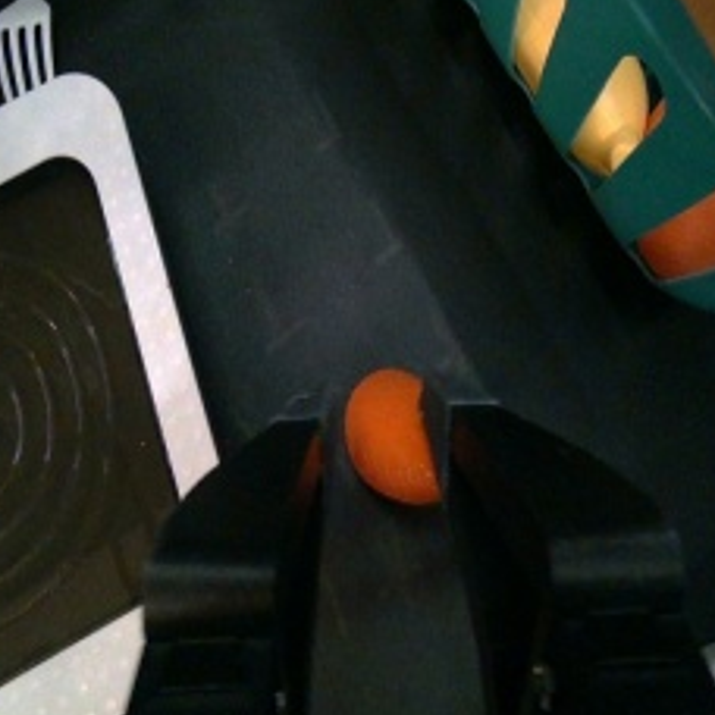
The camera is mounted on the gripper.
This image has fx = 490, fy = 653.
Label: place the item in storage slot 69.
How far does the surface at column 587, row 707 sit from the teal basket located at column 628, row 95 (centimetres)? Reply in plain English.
Close to 14.0 centimetres.
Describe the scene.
A black gripper has a rounded orange object between its jaws above a dark surface. On the left is a white-framed item with a dark panel marked with curved rings. At the upper right, a green slotted container holds yellow and orange items.
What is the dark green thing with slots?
A basket
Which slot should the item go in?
The item should go in storage slot 69.
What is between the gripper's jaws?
A rounded orange object
